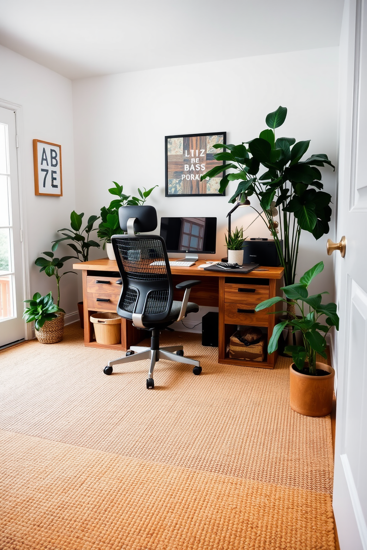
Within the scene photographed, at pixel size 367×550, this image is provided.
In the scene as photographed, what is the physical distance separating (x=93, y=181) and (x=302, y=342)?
8.72 feet

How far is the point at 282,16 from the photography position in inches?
107

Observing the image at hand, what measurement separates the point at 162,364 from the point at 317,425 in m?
1.28

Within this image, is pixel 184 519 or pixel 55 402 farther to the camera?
pixel 55 402

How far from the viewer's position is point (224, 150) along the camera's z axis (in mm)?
3625

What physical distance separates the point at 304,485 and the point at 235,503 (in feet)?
1.07

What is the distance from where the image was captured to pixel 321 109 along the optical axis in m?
3.29

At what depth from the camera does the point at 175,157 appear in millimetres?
3764

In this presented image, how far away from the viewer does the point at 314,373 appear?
2.24m

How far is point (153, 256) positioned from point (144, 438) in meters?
1.12

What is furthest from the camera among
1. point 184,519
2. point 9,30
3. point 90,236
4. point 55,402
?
point 90,236

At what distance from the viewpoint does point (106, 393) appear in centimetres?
254

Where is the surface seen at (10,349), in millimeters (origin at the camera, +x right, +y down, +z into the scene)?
(-1519, 652, 3428)

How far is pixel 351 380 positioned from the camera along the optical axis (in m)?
1.03

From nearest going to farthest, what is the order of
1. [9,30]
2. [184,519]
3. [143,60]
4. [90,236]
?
[184,519] < [9,30] < [143,60] < [90,236]

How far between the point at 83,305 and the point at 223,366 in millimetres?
1381

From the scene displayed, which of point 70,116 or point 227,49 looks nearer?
point 227,49

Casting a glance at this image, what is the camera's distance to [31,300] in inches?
139

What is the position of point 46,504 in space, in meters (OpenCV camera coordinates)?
(-0.55, 0.92, 1.57)

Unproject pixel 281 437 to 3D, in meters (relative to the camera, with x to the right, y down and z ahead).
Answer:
(0.51, 0.85, 2.04)

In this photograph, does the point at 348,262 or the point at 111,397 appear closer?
the point at 348,262

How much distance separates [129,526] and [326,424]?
1.22 meters

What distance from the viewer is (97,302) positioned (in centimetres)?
340
